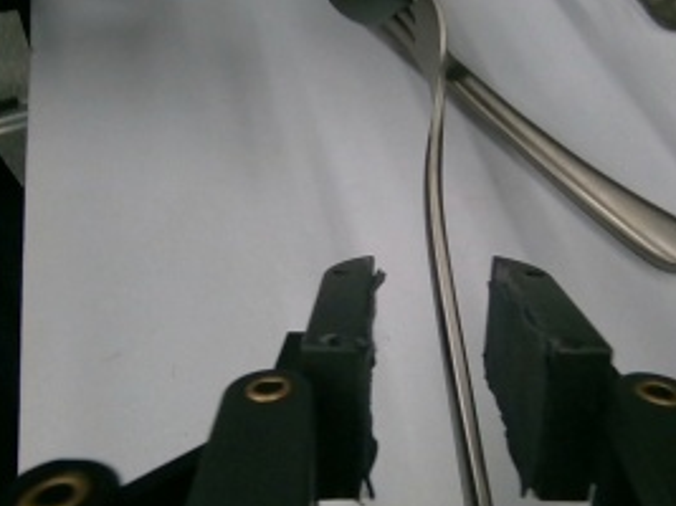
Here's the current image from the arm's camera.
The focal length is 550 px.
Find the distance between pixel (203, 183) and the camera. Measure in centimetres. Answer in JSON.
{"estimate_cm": 20.8}
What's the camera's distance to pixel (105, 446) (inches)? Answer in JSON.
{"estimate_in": 6.5}
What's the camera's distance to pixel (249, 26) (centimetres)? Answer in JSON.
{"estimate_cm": 24.7}
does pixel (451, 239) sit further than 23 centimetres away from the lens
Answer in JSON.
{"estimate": false}
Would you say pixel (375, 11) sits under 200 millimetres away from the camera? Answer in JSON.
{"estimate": true}
